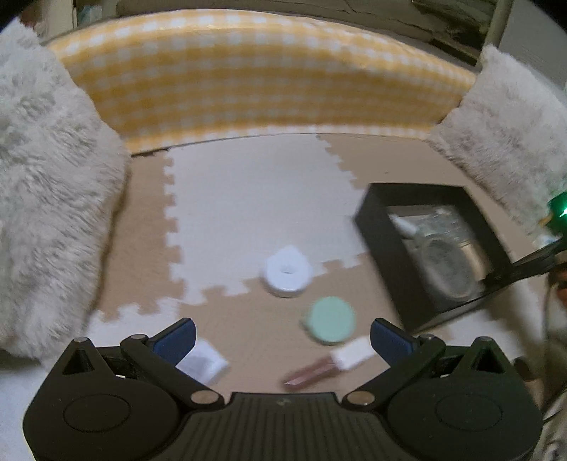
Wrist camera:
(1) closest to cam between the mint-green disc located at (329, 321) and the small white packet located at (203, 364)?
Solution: small white packet
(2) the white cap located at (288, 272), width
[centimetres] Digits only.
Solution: 5.3
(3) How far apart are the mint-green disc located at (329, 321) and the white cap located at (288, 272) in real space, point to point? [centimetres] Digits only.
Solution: 6.7
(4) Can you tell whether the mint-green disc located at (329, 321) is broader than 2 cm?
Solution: Yes
